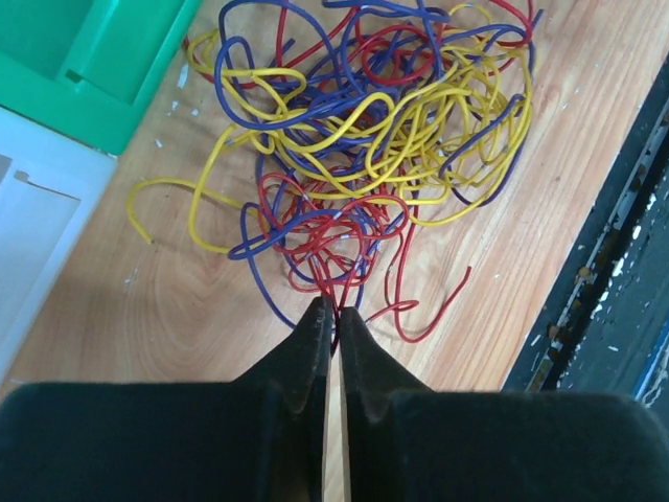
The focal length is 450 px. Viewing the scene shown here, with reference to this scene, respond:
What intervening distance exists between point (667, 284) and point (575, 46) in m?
0.160

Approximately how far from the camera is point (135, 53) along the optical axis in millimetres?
131

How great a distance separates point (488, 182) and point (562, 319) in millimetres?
105

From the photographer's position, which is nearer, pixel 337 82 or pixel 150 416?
pixel 150 416

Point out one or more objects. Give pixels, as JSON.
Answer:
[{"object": "cables", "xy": [369, 137]}]

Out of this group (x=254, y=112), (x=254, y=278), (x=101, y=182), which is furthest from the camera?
(x=254, y=278)

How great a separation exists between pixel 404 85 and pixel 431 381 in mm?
146

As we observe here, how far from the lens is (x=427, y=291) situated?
22.2cm

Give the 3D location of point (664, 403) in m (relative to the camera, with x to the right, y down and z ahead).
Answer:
(0.218, 0.101, 0.292)

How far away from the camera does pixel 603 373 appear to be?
0.274 m

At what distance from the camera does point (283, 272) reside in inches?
7.73

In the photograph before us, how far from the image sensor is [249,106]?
0.550 feet

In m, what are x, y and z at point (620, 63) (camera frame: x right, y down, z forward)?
(0.150, -0.098, 0.233)

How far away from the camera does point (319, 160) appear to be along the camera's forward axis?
17.8 centimetres

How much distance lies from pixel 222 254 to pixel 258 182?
0.033m

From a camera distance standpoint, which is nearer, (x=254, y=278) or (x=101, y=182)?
(x=101, y=182)

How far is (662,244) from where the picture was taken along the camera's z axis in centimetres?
26.9

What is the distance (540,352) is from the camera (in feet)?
0.870
